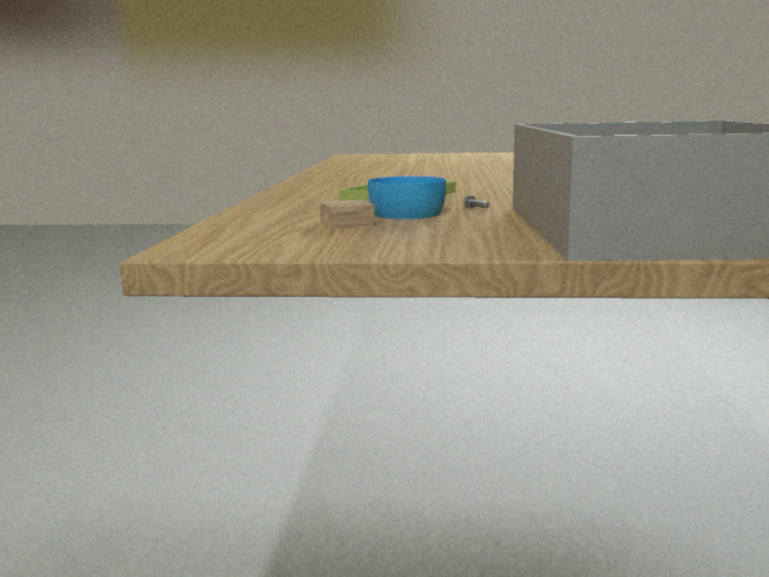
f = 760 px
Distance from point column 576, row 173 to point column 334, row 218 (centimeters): 26.6
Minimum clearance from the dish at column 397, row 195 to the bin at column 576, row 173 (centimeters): 7.9
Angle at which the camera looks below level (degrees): 14
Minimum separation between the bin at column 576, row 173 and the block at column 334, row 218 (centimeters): 15.7
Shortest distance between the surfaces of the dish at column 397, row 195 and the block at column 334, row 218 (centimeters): 2.1
